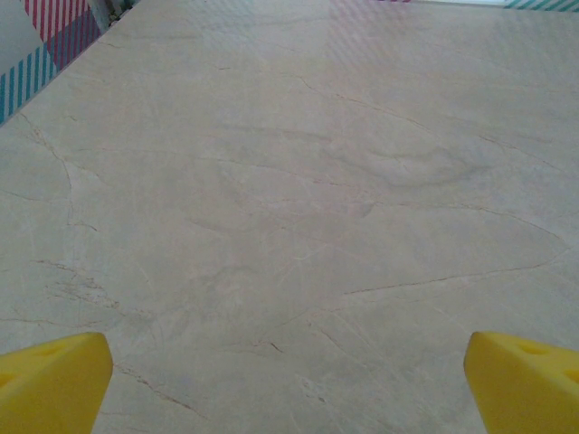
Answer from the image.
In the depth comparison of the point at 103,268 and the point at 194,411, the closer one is the point at 194,411.
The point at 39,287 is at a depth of 170 mm.
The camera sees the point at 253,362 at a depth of 147 mm.
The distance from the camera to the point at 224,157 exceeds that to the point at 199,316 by 64 mm.
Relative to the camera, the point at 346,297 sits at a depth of 163 mm.
